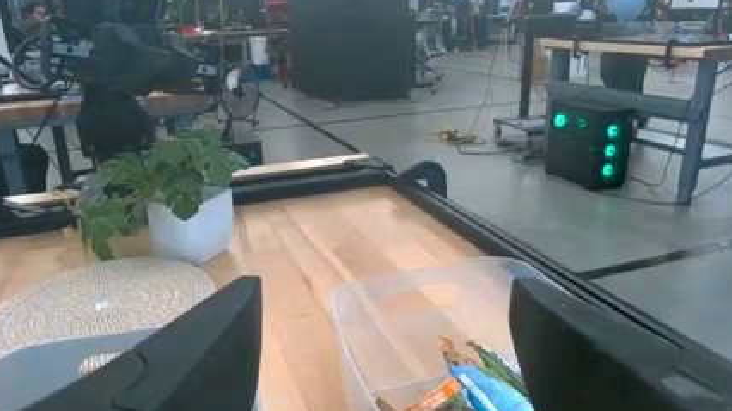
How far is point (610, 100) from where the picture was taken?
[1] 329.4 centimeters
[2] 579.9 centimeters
1
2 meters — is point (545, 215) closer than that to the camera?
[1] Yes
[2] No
2
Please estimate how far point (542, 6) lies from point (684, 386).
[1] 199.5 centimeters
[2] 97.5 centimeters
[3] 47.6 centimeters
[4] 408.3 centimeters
4
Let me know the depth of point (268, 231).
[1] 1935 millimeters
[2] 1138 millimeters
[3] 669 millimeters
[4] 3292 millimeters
3
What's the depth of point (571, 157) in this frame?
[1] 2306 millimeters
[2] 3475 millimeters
2
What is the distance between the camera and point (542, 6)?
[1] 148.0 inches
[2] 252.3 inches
1
